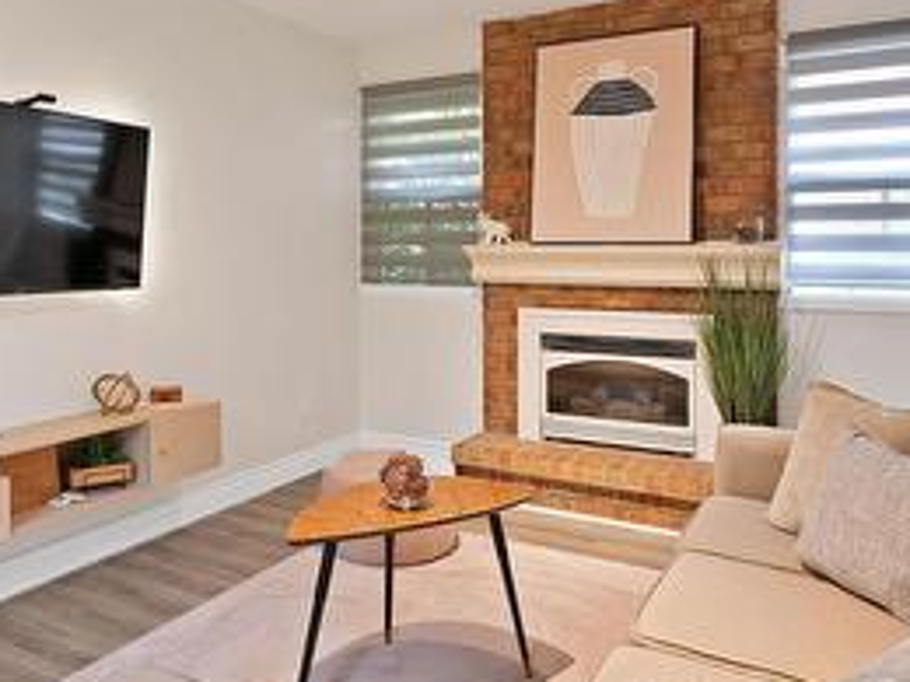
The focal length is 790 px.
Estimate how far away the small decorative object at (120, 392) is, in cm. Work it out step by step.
Endpoints: (91, 393), (142, 393)
True size ≈ 22.3 cm
Apparent size = 142 - 91 = 51 px
Depth = focal length × true size / apparent size = 790 × 22.3 / 51 = 345.4 cm
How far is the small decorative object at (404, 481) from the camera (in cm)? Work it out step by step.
Endpoints: (404, 452), (404, 511)
True size ≈ 18.4 cm
Apparent size = 511 - 452 = 59 px
Depth = focal length × true size / apparent size = 790 × 18.4 / 59 = 246.4 cm
